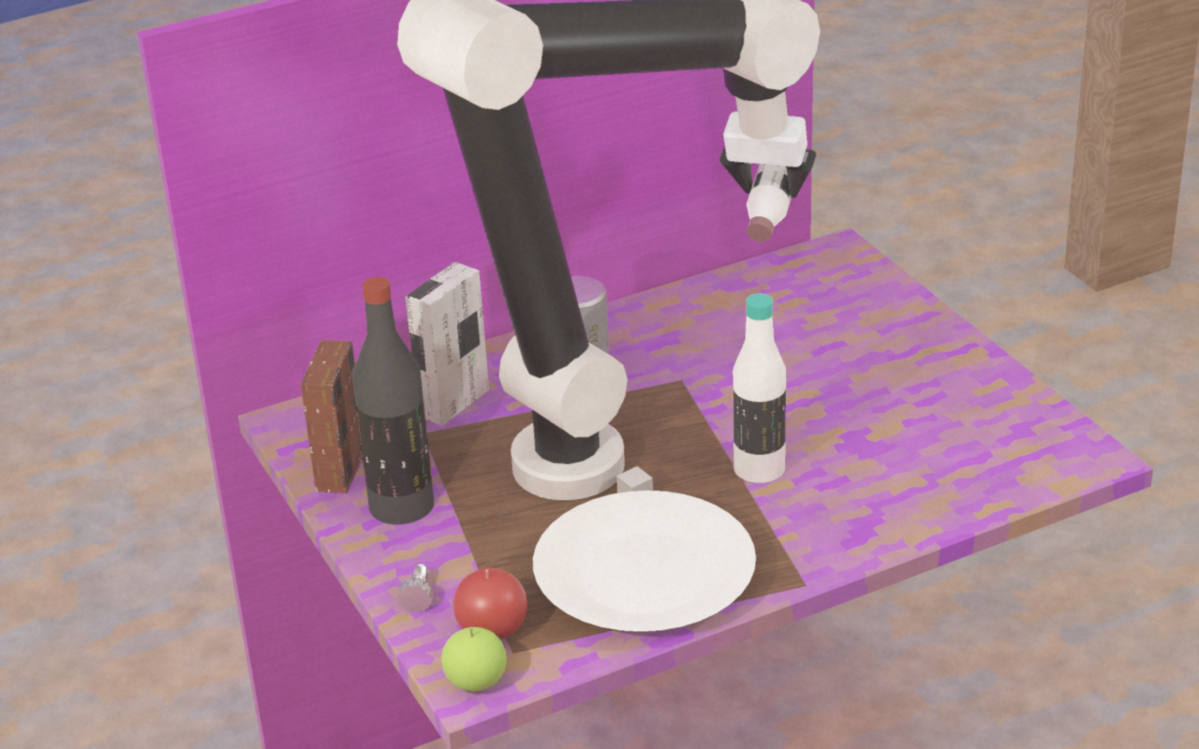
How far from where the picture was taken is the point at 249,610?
3.00 metres

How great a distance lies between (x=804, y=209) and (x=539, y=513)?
2.682 feet

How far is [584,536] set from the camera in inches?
95.88

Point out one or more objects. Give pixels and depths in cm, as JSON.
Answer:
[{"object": "bolt", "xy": [415, 591], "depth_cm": 233.8}, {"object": "plate", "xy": [643, 561], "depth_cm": 240.4}]

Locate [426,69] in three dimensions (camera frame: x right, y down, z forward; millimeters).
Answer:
(-174, -306, 2179)

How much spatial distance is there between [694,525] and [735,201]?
73.3 cm

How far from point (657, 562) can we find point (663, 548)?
0.084 feet

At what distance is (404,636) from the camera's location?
2324 millimetres

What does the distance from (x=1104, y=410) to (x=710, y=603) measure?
5.901ft

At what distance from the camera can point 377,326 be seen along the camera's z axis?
2.36 meters

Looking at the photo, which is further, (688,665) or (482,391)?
(688,665)

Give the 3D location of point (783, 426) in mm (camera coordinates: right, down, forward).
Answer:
(212, 60, 2497)

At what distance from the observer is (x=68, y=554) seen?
3702 millimetres

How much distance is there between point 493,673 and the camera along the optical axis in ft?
7.28

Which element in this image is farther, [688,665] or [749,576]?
[688,665]

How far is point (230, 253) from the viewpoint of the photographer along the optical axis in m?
2.71

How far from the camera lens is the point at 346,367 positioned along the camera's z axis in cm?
250.6

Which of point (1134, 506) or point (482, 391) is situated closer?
point (482, 391)
